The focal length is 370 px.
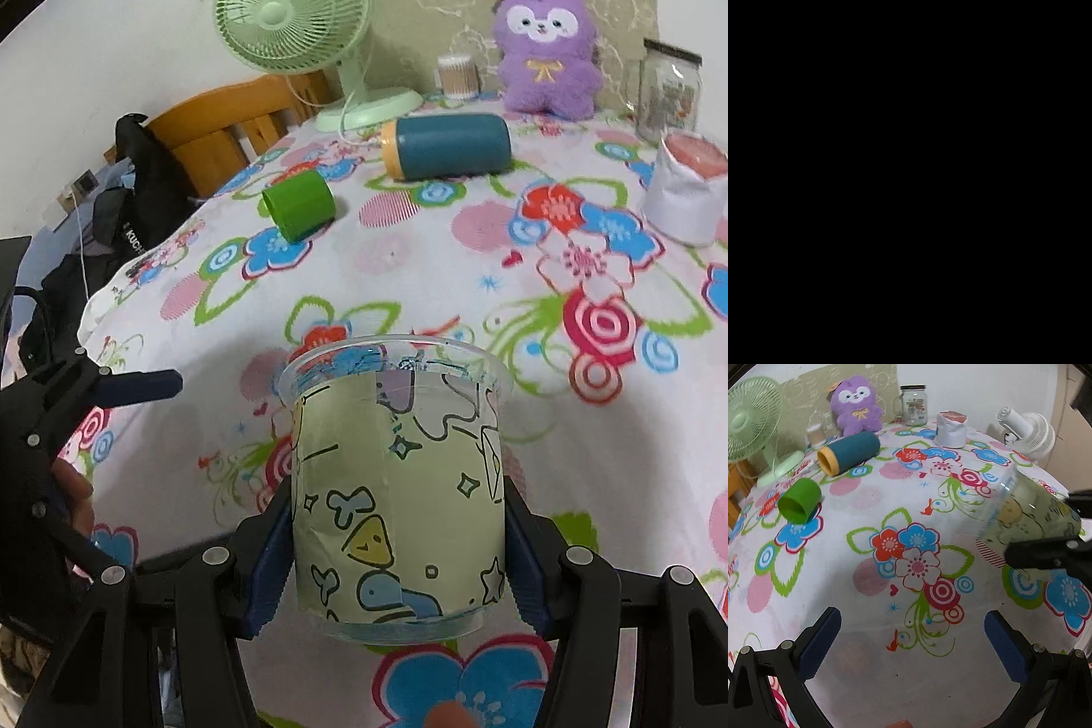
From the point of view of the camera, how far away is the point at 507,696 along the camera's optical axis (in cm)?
9.2

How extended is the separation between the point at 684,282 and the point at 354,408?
0.779 ft

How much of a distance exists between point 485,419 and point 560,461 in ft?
0.262

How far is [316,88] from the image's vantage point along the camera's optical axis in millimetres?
538

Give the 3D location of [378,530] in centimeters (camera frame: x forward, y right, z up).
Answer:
(7.2, 0.3, -3.5)

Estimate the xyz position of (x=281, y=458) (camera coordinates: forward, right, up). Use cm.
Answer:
(18.6, -4.4, -4.9)

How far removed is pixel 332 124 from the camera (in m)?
0.465

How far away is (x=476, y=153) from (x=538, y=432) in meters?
0.241

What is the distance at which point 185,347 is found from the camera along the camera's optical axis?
267mm

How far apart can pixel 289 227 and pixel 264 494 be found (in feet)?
0.665

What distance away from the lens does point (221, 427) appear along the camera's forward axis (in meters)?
0.209

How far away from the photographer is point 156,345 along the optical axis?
284mm

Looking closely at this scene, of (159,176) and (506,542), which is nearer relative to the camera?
(506,542)

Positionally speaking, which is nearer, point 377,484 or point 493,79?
point 377,484

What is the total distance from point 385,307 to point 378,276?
0.098ft

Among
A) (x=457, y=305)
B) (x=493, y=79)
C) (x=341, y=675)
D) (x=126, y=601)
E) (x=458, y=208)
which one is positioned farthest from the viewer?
(x=493, y=79)

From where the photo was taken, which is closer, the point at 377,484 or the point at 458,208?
the point at 377,484

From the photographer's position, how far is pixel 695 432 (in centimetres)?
12.3

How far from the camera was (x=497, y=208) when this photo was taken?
0.831ft

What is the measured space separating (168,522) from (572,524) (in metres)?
0.215

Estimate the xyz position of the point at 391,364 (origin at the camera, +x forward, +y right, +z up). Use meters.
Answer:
(0.090, 0.007, 0.000)

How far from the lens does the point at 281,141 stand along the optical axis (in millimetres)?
510

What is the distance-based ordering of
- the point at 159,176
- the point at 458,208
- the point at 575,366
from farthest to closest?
1. the point at 159,176
2. the point at 458,208
3. the point at 575,366
